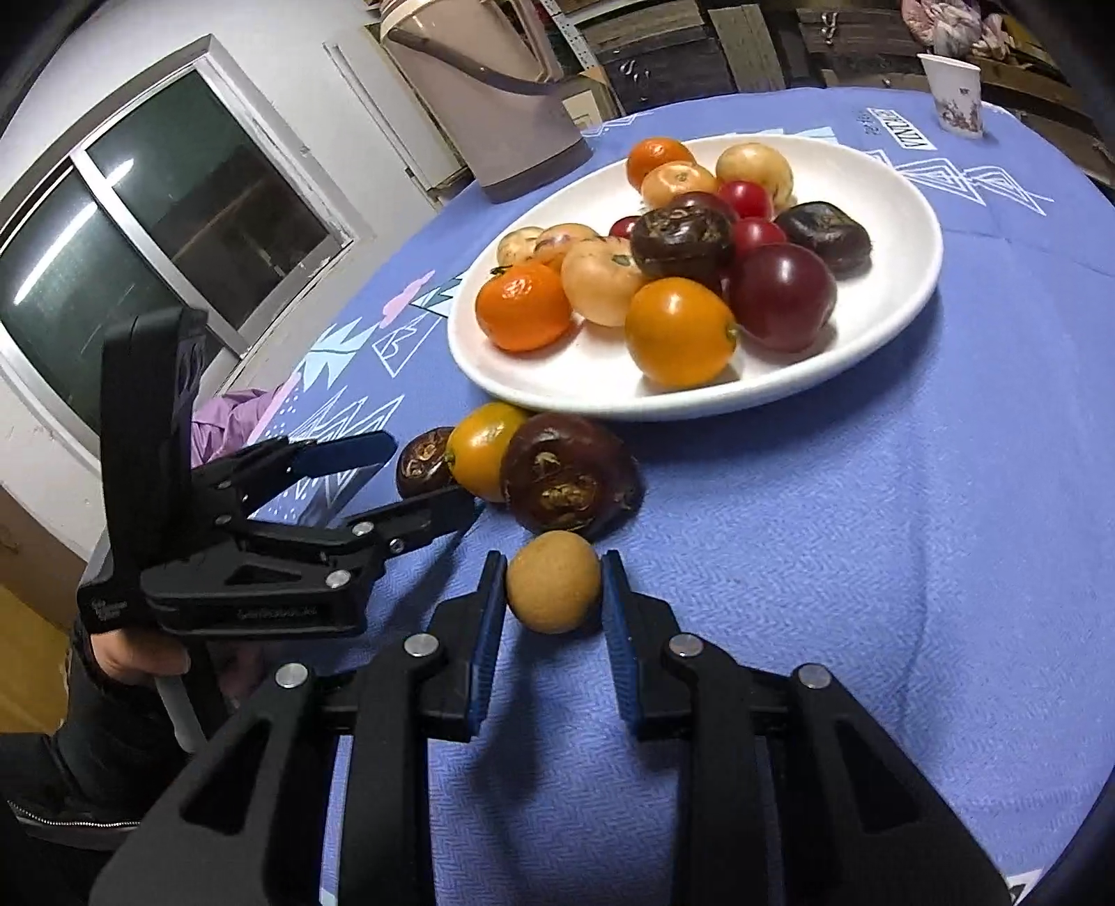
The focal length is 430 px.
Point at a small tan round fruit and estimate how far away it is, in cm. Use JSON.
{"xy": [552, 591], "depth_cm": 11.1}
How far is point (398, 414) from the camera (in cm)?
25.6
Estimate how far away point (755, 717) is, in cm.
6.4
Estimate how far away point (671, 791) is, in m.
0.082
